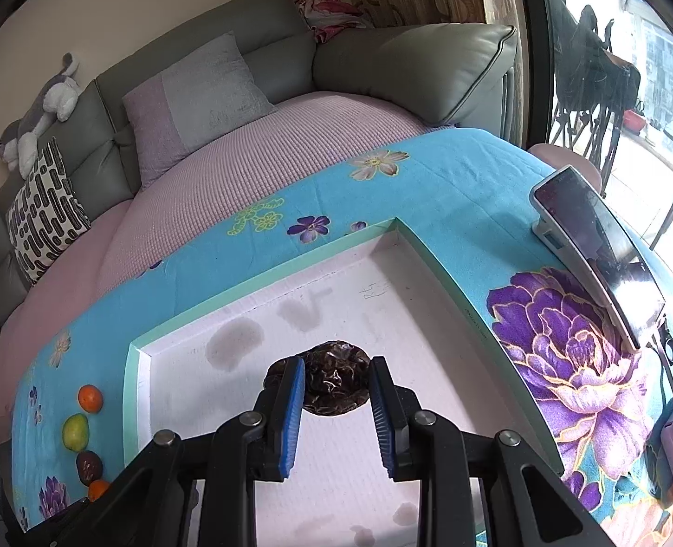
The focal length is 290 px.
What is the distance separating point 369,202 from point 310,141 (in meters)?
0.214

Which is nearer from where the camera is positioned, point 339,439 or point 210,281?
point 339,439

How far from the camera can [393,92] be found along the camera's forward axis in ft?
1.561

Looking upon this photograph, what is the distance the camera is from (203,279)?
298mm

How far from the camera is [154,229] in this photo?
425 mm

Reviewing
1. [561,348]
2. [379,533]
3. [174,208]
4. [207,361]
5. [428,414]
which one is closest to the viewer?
[428,414]

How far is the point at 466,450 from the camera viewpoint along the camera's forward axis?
63mm

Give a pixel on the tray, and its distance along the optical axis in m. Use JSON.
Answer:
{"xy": [376, 292], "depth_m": 0.227}

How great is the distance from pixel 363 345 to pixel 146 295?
0.295 meters

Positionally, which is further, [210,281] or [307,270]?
[210,281]

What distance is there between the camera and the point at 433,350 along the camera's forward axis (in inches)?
7.23

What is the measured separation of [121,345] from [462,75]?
0.657 m

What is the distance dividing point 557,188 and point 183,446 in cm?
28.4

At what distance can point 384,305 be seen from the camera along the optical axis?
0.217 metres

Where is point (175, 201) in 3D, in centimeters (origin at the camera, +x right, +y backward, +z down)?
(-29.8, -45.7, -13.8)

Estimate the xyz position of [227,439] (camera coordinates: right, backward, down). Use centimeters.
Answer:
(-2.9, -6.3, 4.4)

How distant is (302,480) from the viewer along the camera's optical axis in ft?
0.483

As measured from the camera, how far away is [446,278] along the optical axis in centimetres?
18.9
